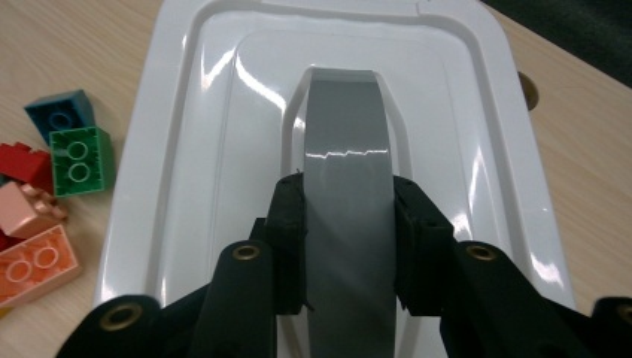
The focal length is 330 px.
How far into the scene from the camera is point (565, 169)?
0.297m

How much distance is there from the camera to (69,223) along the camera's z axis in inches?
9.28

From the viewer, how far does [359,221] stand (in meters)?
0.091

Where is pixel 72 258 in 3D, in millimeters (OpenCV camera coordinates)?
(-158, 52, 209)

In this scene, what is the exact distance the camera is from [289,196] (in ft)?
0.306

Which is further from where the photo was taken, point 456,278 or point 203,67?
point 203,67

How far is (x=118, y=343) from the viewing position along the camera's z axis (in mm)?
53

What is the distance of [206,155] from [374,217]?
5.34 inches

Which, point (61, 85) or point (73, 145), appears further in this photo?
point (61, 85)

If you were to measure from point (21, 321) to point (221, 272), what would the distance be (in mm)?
241

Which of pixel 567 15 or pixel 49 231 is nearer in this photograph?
pixel 49 231

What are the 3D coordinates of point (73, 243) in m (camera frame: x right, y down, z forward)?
(-0.174, 0.047, 0.232)

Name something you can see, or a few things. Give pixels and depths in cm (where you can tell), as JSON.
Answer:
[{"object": "lid", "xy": [461, 112]}, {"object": "grey arched handle", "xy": [348, 127], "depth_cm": 10.9}]

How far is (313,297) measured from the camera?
0.090 metres

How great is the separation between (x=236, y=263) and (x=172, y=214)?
132 millimetres

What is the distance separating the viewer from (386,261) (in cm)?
8.9

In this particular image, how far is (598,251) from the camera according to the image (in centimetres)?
27.3
